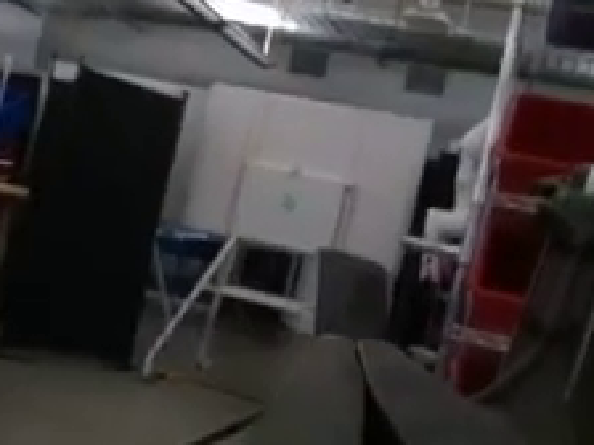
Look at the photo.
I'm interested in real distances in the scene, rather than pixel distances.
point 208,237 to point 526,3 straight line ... 3.48 m.
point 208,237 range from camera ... 5.35 m.
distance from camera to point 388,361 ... 0.10 m.
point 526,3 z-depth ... 2.11 m.
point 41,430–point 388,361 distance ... 3.71 m.
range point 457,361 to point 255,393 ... 3.20 m.
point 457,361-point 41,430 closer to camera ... Point 457,361.
